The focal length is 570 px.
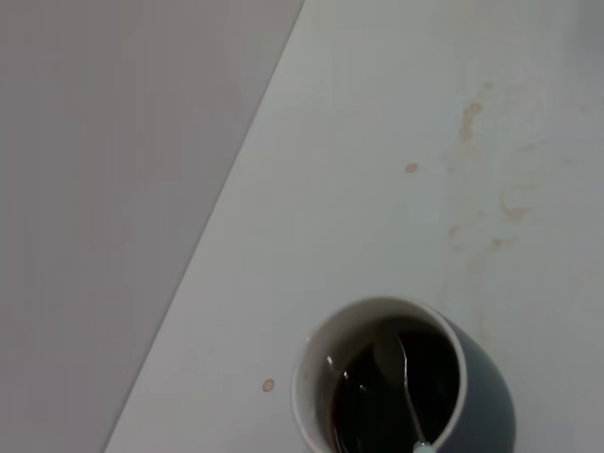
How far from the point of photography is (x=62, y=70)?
0.36 metres

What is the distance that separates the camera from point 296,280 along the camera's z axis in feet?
1.34

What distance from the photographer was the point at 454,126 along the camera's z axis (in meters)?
0.40

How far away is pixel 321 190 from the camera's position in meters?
0.44

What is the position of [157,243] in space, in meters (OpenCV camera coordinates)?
(-0.107, 0.012, 0.445)

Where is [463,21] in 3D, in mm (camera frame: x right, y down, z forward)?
(131, -162, 452)

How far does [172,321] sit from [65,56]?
0.21m

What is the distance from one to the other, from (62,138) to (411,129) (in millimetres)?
239

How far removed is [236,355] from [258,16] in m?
0.31

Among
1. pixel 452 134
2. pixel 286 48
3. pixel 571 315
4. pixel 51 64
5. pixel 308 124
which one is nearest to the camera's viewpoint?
pixel 571 315

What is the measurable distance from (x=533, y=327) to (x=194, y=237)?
10.95 inches

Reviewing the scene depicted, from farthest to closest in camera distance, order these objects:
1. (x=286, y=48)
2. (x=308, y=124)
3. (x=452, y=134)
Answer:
1. (x=286, y=48)
2. (x=308, y=124)
3. (x=452, y=134)

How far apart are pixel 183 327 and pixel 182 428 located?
78mm

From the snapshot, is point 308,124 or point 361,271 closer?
point 361,271

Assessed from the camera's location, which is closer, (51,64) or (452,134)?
(51,64)

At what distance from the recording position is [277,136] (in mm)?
499

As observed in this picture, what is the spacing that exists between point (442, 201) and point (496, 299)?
79 mm

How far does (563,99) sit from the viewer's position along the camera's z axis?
37.2 cm

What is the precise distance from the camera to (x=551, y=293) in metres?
0.31

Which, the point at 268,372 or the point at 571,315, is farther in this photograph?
the point at 268,372

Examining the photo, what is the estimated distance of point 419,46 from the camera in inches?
18.21

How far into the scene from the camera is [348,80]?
0.49m

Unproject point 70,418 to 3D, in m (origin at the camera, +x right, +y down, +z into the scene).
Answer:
(-0.152, 0.128, 0.392)
